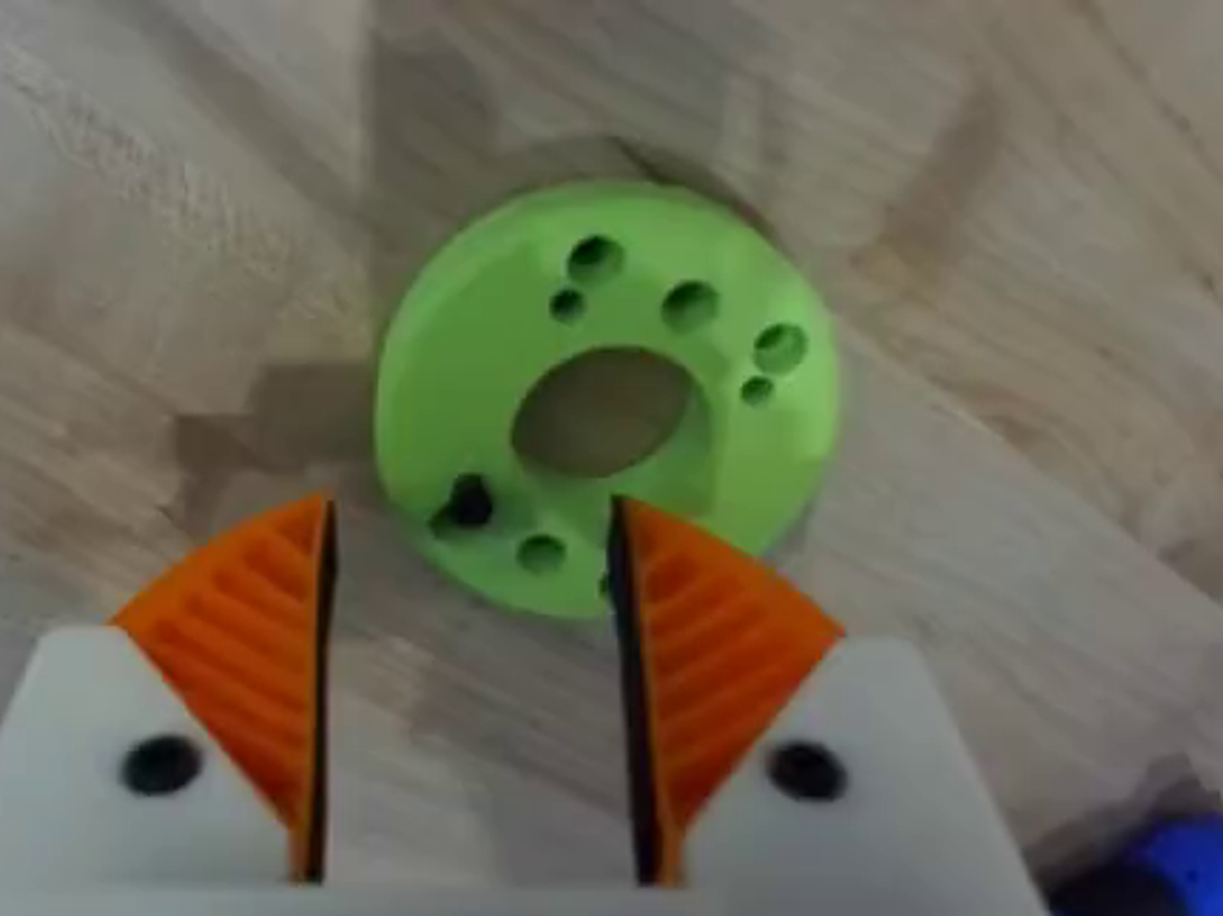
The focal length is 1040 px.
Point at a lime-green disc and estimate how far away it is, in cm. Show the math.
Pixel: (612, 265)
Edge pixels: (383, 475), (819, 304)
Apparent size = sqrt((819 - 383)^2 + (475 - 304)^2) = 468 px
Physical size: about 8.4 cm
Depth = focal length * physical size / apparent size = 1040 * 8.4 / 468 = 18.7 cm
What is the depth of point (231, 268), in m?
0.19
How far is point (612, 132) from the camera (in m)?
0.18
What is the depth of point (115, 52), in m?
0.17
